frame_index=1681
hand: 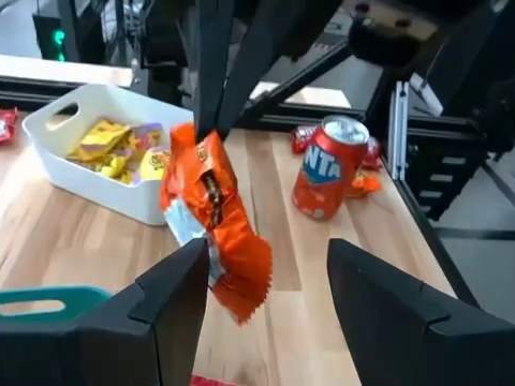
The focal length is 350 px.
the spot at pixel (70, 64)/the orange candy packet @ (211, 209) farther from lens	spot at pixel (70, 64)
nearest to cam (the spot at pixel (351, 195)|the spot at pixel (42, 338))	spot at pixel (42, 338)
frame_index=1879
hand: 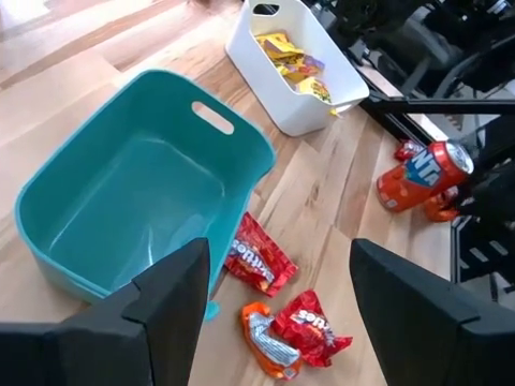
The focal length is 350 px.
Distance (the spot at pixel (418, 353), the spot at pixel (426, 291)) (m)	0.013
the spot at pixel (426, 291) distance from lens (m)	0.071
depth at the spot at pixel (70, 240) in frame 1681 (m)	0.369
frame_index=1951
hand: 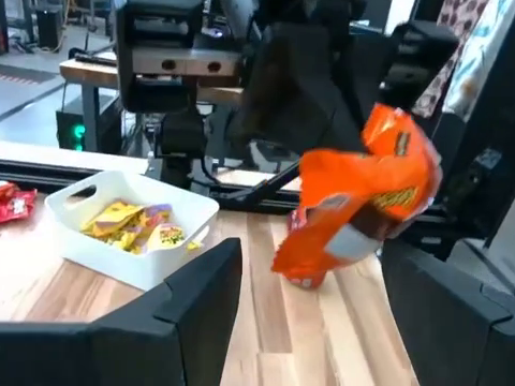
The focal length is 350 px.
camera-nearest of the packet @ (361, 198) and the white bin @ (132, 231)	packet
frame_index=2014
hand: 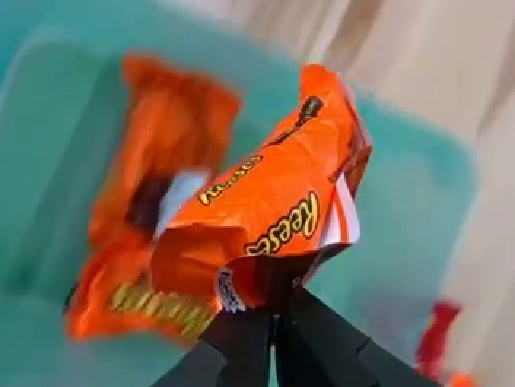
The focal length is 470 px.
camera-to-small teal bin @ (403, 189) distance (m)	0.259
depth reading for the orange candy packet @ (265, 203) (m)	0.089
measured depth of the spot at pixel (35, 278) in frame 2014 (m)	0.192
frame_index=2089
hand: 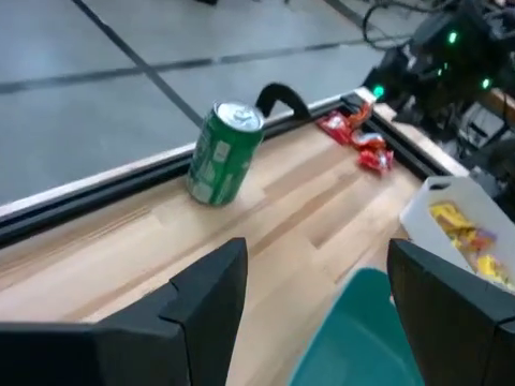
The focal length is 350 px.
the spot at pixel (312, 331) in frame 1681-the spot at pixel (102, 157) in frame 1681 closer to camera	spot at pixel (312, 331) in frame 1681
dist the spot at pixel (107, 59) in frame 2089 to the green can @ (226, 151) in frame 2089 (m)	2.016
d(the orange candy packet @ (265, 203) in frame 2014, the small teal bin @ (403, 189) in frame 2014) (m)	0.187
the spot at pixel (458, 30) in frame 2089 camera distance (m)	0.398
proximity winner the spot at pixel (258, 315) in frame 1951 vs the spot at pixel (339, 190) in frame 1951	spot at pixel (339, 190) in frame 1951
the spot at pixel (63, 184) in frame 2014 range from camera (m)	0.194
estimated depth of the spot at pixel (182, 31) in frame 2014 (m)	0.209
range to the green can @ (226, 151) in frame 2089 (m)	0.367
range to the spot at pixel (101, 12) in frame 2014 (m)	0.195
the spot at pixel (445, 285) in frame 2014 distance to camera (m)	0.276
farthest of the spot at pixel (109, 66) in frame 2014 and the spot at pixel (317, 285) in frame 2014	spot at pixel (317, 285) in frame 2014
